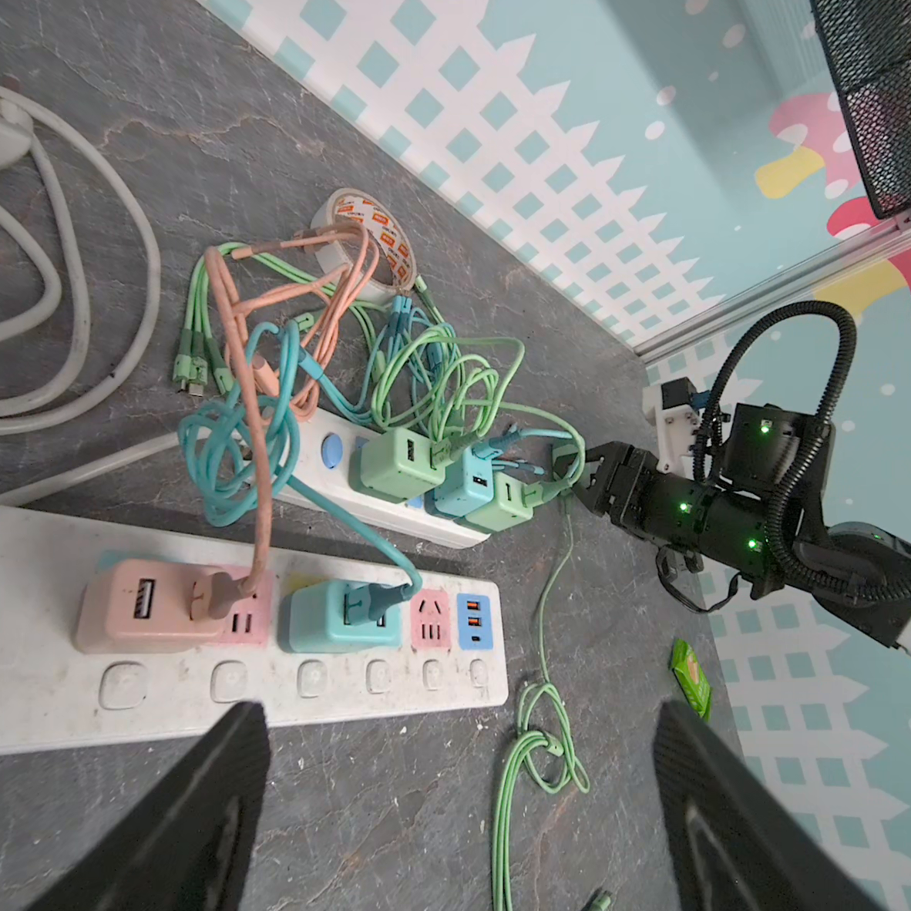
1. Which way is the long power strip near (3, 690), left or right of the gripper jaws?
Left, I think.
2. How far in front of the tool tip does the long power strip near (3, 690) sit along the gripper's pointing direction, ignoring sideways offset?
The long power strip near (3, 690) is 0.059 metres ahead.
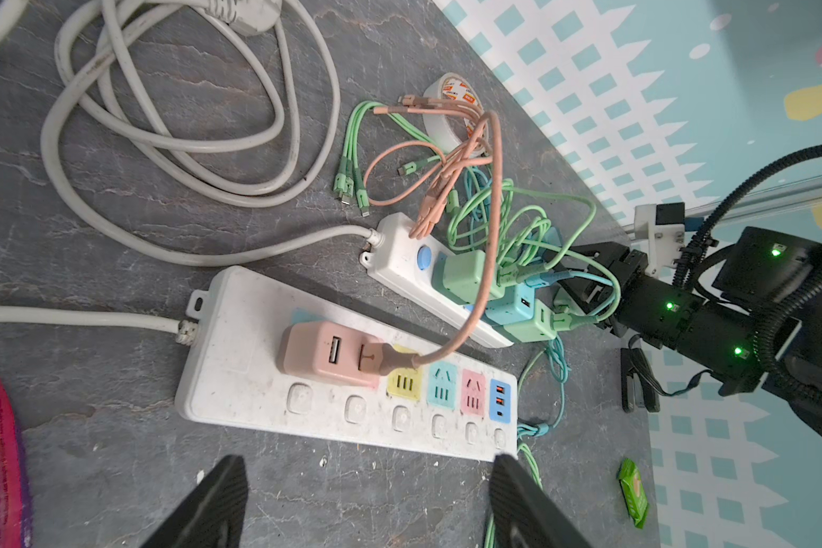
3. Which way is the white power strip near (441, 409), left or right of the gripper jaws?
Right, I think.
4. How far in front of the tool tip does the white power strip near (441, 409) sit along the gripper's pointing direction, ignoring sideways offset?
The white power strip near (441, 409) is 0.143 metres ahead.
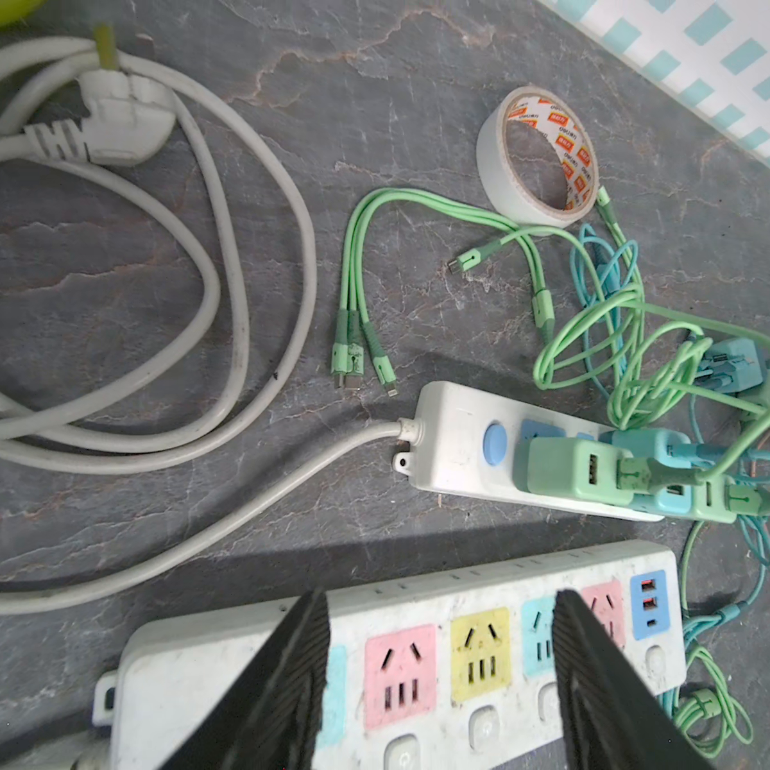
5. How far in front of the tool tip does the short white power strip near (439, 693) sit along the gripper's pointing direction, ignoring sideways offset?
The short white power strip near (439, 693) is 0.048 metres ahead.
